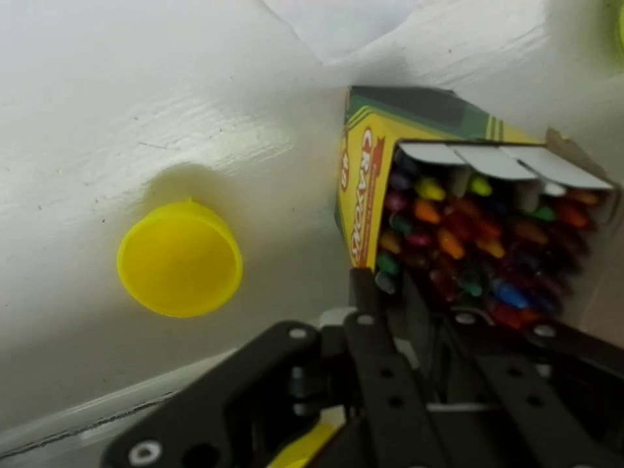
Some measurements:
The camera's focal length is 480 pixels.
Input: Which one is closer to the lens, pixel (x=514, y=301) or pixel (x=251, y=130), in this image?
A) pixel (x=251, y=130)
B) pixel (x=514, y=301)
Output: B) pixel (x=514, y=301)
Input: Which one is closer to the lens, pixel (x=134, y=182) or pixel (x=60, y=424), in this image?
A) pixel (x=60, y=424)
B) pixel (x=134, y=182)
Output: B) pixel (x=134, y=182)
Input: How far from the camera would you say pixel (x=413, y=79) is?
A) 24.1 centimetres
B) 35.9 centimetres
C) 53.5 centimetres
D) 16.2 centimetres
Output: A) 24.1 centimetres
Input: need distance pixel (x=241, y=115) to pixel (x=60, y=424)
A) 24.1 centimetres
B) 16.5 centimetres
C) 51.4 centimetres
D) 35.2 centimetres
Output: A) 24.1 centimetres
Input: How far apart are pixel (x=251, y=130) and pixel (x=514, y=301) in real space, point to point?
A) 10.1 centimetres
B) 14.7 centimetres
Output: B) 14.7 centimetres
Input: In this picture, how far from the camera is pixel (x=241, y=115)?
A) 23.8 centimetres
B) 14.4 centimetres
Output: A) 23.8 centimetres
